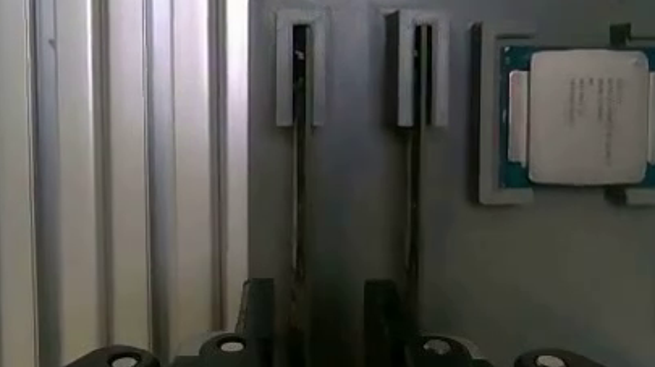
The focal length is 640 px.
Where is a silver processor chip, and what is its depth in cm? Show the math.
Position in the image: (587, 92)
Edges: (586, 185), (590, 49)
Apparent span = sqrt((590 - 586)**2 + (185 - 49)**2) = 136 px
Physical span ~ 4.3 cm
Distance from the camera = focal length * physical span / apparent span = 640 * 4.3 / 136 = 20.2 cm
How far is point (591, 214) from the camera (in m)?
0.212
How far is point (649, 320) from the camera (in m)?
0.214
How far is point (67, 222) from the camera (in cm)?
21.9
